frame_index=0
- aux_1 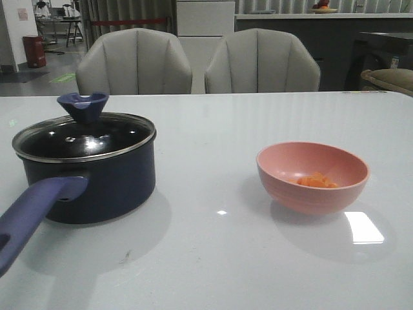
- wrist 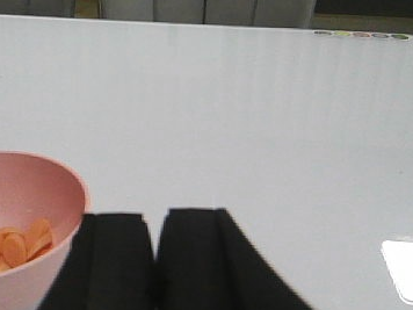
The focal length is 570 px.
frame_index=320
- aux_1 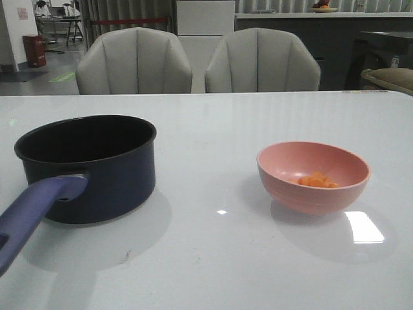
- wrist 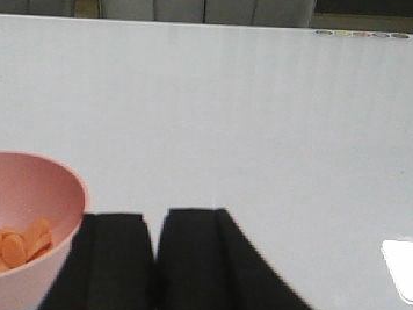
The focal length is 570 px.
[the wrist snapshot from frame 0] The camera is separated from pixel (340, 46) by 83.2 centimeters.
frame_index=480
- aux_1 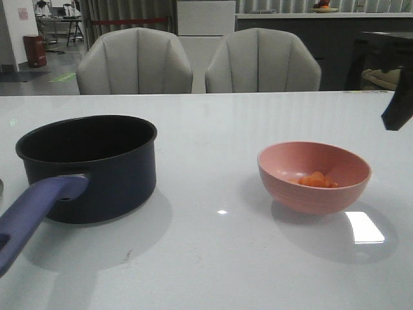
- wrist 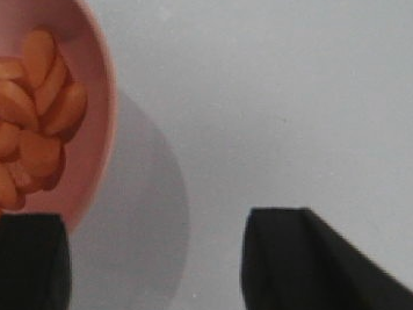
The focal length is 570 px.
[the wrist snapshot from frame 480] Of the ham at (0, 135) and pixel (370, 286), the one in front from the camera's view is pixel (370, 286).
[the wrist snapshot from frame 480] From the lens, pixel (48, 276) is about 8.9 centimeters away.
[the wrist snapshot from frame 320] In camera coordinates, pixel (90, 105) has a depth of 60.8 centimeters.
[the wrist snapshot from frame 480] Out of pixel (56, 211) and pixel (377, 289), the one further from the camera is pixel (56, 211).
